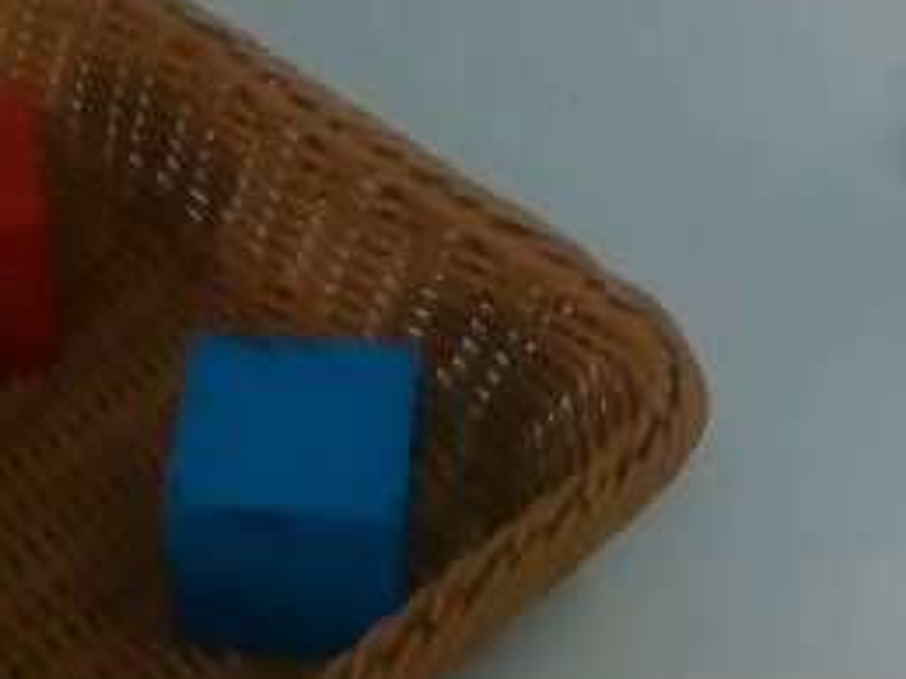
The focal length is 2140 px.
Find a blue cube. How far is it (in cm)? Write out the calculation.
Location: (292, 449)
Edges: (280, 648), (297, 341)
Span in the image = sqrt((297 - 280)^2 + (648 - 341)^2) = 307 px
Actual span: about 6.6 cm
Distance from the camera = focal length * actual span / span in the image = 2140 * 6.6 / 307 = 46.0 cm
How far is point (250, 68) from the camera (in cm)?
51.9
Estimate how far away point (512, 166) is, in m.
0.589
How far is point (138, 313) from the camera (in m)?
0.539
